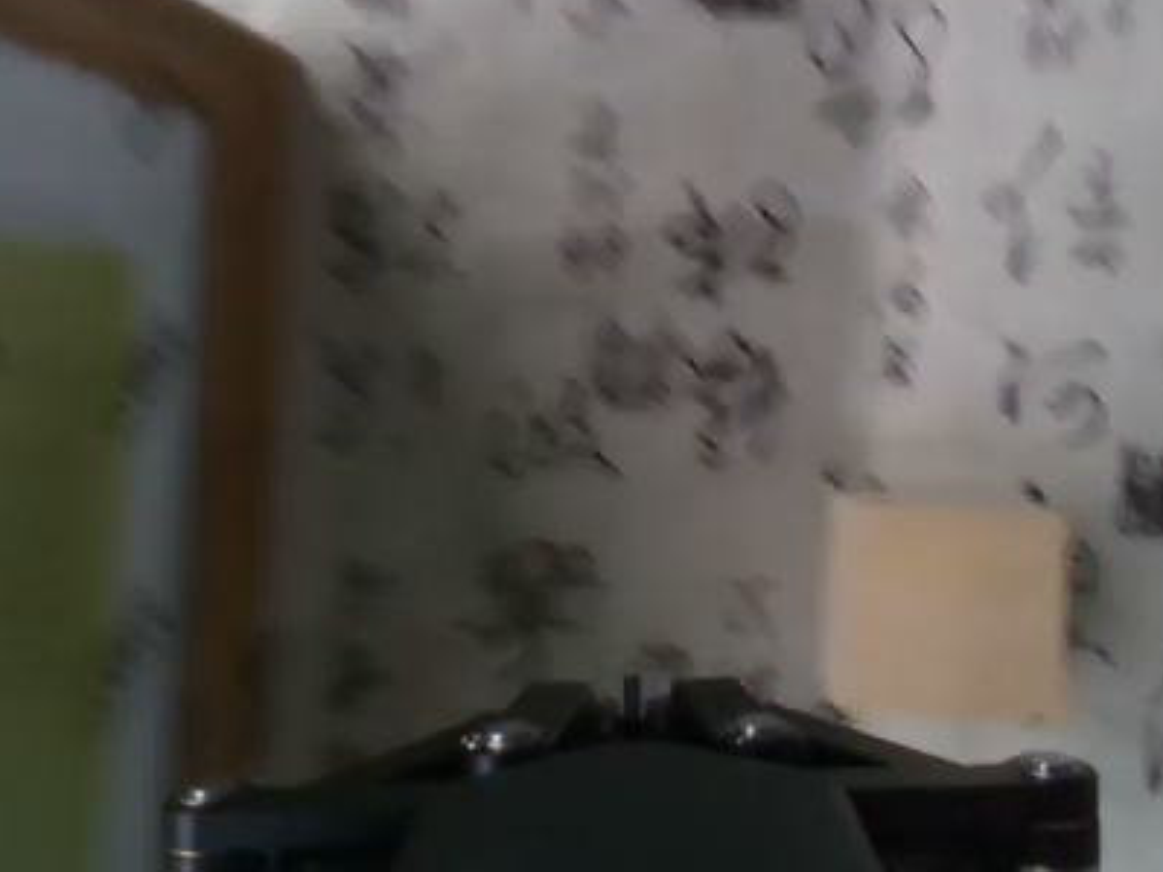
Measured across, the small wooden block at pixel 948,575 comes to 6.4 cm.
